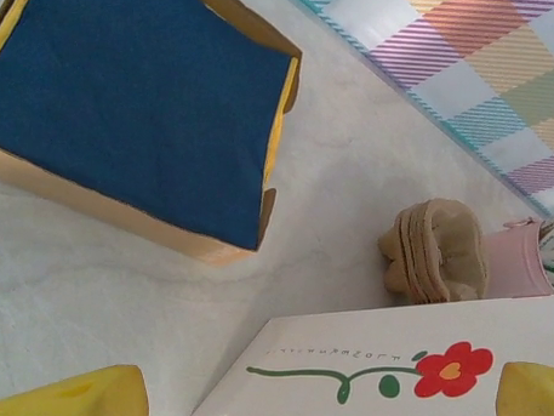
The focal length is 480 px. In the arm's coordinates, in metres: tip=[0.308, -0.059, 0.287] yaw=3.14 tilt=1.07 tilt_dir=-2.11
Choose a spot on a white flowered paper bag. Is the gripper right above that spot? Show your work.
White flowered paper bag: at (421, 408)
Where the gripper would land: (4, 402)
Offset right in the picture ≈ 0.125 m
Offset up in the picture ≈ -0.004 m
Picture right, in the arm's axes = (cos(yaw), sin(yaw)) = (cos(3.14), sin(3.14)) = (-1.000, 0.002)
Picture up, in the arm's axes = (-sin(yaw), cos(yaw)) = (-0.002, -1.000)
Move = offset right · picture right + offset up · picture up = 0.125 · (-1.000, 0.002) + (-0.004) · (-0.002, -1.000) = (-0.125, 0.004) m
New position = tip + move = (0.308, -0.059) + (-0.125, 0.004) = (0.183, -0.055) m
Length of the move = √((-0.125)² + 0.004²) = 0.125 m
Lined up (within 0.02 m)? 0.125 ≥ 0.02, so no
